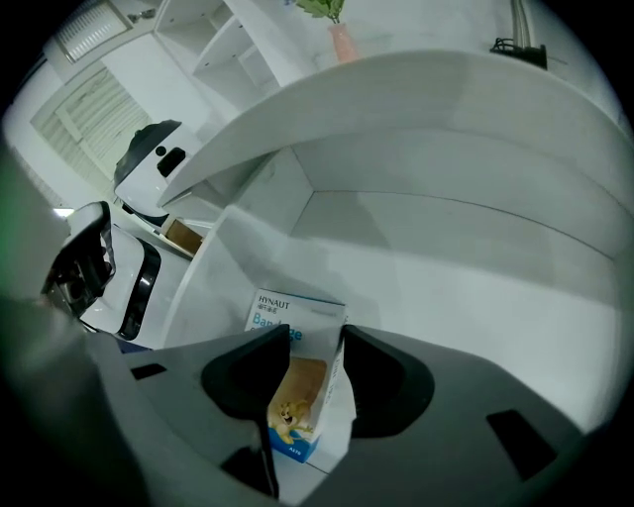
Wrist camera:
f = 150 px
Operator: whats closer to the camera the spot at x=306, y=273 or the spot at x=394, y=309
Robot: That's the spot at x=394, y=309.
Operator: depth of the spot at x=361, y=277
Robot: Around 13.0 centimeters.
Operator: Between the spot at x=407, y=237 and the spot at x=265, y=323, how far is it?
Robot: Around 15.0 centimeters, point to point.
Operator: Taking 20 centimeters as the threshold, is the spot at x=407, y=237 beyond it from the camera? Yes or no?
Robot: No
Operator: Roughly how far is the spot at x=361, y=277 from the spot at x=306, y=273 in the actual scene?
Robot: Around 5.5 centimeters, point to point.
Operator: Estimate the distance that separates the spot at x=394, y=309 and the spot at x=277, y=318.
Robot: approx 9.5 centimeters
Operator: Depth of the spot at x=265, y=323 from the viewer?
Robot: I'd estimate 11.8 centimeters.
